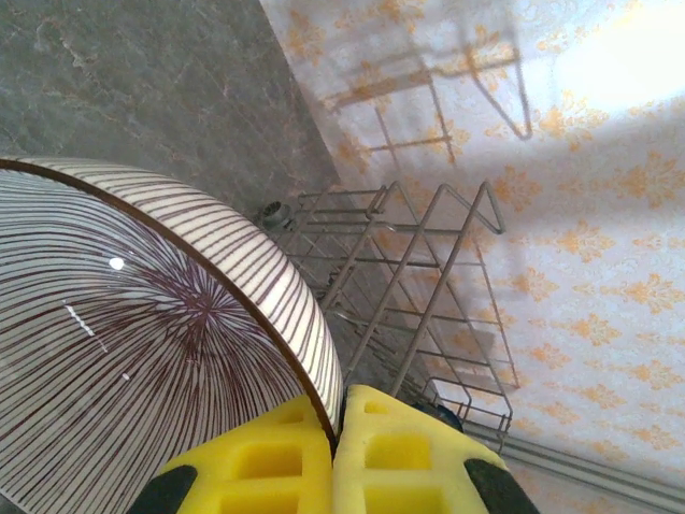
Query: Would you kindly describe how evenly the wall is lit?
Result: The wall is unevenly lit, with a very bright, washed-out patch near the top right and shadows elsewhere.
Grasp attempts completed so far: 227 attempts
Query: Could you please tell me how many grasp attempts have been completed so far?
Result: So far, 227 grasp attempts have been completed.
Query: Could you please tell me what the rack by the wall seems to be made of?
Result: Metal wire
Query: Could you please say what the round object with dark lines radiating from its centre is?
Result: It is a bowl with a dark rim.
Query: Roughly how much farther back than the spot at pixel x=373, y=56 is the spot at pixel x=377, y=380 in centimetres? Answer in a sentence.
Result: The spot at pixel x=377, y=380 is farther by 22.6 cm.
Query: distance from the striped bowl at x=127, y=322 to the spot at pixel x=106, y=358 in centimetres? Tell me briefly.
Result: About 1.3 cm apart.
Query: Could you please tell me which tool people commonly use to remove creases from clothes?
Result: An iron
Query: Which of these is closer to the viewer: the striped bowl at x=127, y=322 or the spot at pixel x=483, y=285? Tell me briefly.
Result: Looks like the striped bowl at x=127, y=322.
